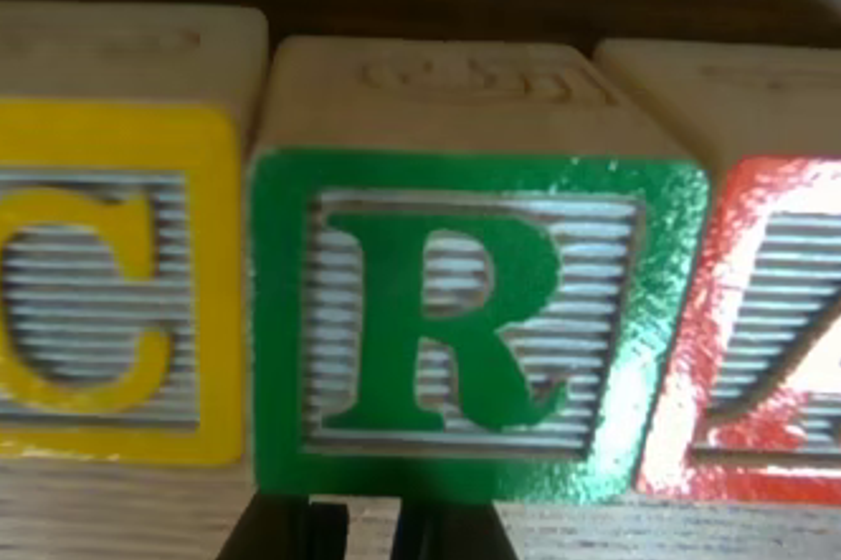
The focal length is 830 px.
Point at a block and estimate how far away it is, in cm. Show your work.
Location: (477, 196)
Edge pixels: (255, 265), (685, 277)
Apparent span = sqrt((685 - 255)^2 + (277 - 265)^2) = 430 px
Real span: about 3.0 cm
Depth = focal length * real span / apparent span = 830 * 3.0 / 430 = 5.8 cm
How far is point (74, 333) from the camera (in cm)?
6.1
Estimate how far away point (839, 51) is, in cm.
7.7
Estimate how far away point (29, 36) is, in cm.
6.5
